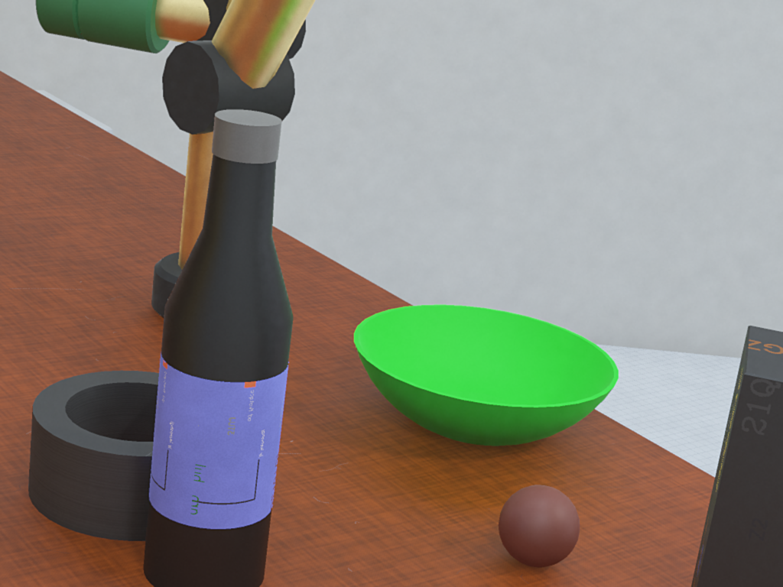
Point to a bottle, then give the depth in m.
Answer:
(222, 376), 0.678 m

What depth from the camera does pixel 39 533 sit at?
0.758m

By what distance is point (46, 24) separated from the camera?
119.9 centimetres

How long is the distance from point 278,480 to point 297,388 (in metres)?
0.135

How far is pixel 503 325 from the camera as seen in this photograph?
1.025 metres

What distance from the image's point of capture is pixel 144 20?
117.2cm

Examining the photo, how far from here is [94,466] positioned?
750 mm

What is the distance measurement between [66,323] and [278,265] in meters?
0.384

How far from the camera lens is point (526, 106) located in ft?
11.399

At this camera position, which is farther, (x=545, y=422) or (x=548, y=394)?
(x=548, y=394)

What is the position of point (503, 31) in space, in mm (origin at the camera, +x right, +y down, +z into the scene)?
(256, -597, 3412)

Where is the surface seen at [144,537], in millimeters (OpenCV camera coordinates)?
(-126, 125, 763)

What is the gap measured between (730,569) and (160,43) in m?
0.735

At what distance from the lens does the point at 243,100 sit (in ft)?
3.299

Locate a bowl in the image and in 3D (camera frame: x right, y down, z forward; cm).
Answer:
[483,371], at (6.2, 5.3, 101.3)

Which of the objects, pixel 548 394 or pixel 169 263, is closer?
pixel 548 394

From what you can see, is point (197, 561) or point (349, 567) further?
point (349, 567)

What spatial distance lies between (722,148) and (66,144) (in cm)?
234.3

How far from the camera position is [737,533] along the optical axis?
24.86 inches
